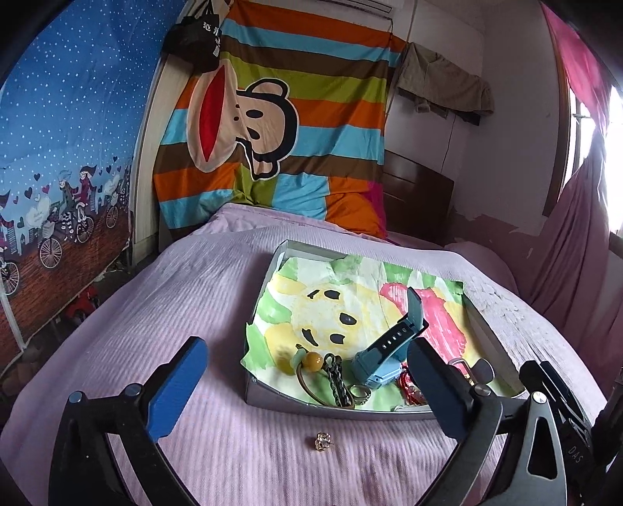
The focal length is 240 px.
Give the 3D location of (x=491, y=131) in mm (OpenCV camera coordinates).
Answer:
(1315, -1000, 1108)

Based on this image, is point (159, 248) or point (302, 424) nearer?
point (302, 424)

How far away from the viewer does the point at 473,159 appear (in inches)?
51.86

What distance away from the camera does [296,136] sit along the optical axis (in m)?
1.220

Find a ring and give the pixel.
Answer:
[360, 393]

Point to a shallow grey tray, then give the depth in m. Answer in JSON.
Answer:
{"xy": [335, 413], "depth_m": 0.152}

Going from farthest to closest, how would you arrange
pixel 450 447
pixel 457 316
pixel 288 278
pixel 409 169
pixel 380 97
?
pixel 409 169 → pixel 380 97 → pixel 457 316 → pixel 288 278 → pixel 450 447

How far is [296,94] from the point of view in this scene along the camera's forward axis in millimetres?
1158

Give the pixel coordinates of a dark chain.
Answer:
[337,382]

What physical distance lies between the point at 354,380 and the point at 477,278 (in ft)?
1.413

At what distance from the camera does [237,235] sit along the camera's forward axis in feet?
1.452

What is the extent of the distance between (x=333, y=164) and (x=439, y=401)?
1.339m

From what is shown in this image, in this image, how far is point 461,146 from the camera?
54.30 inches

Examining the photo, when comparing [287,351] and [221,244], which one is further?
[221,244]

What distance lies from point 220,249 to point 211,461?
324mm

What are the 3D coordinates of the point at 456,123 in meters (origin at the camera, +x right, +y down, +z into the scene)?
(1.134, -1.129, 1.312)

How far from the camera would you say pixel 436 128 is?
4.394 ft

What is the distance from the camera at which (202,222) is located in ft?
3.481

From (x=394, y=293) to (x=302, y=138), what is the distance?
1.191m

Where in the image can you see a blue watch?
[386,362]

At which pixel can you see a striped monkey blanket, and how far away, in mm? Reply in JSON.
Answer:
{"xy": [273, 136], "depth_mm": 1188}

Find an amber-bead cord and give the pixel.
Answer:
[312,362]

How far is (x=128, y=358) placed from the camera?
0.428 feet
